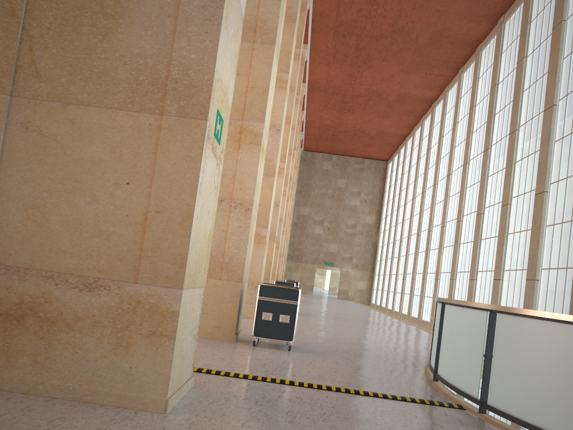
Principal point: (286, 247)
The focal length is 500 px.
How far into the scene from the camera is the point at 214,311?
12439mm

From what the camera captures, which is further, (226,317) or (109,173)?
(226,317)

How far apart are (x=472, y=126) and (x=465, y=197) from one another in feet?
14.1

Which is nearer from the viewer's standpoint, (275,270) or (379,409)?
(379,409)

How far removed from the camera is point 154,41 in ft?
20.1

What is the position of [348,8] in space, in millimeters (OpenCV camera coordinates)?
(3519, -13584, 28184)

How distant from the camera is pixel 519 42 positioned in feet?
80.3

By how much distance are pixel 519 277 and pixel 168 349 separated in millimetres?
18890

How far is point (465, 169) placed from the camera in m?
29.8

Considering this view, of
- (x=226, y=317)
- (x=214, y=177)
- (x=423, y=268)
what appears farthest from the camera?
(x=423, y=268)

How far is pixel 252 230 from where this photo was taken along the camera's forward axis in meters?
13.3

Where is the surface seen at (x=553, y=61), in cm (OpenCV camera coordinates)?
(1089, -758, 2018)

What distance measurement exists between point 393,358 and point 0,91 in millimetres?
10786

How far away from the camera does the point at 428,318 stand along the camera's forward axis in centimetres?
3405

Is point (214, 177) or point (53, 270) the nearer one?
point (53, 270)

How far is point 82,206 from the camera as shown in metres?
6.00

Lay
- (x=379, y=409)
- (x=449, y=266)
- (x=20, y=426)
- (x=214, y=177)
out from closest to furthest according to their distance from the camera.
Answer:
(x=20, y=426), (x=214, y=177), (x=379, y=409), (x=449, y=266)

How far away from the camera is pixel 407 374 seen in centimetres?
1092

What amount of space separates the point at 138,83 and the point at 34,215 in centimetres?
204

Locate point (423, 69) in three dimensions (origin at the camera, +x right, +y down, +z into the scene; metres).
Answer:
(9.58, -12.39, 34.52)

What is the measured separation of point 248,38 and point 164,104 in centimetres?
778

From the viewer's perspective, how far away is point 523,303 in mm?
20008

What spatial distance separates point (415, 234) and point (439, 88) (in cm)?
1155
